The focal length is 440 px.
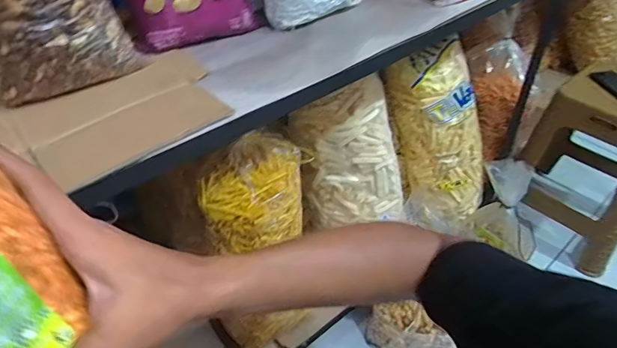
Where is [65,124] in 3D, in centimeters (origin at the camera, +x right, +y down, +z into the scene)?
(-32.5, -6.7, 58.6)

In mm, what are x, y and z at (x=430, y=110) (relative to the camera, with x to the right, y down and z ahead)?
(308, -159, 1106)

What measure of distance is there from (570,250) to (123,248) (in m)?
1.44

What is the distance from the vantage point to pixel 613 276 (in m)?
1.49

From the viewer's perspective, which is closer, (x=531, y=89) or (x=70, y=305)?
(x=70, y=305)

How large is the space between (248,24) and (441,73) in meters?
0.52

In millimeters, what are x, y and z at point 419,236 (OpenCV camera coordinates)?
(116, 65, 459)

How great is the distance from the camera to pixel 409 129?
1.18 meters

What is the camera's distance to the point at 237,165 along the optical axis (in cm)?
77.9

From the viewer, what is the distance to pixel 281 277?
36.2cm

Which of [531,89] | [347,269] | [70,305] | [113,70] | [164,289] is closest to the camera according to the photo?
[70,305]

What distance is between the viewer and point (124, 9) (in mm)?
739

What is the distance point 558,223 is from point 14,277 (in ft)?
4.66

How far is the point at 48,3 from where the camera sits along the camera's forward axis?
21.44 inches

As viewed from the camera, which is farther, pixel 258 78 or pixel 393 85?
pixel 393 85

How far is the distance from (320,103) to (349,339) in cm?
61.9

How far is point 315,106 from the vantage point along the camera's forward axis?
93.3 centimetres

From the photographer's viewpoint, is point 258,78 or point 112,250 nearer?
point 112,250

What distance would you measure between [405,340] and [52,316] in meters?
0.92

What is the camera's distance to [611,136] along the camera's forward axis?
1.15 m

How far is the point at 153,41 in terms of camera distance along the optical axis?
697mm

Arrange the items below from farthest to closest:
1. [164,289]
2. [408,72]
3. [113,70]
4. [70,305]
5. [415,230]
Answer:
[408,72]
[113,70]
[415,230]
[164,289]
[70,305]

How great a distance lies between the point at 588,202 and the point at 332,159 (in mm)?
1153
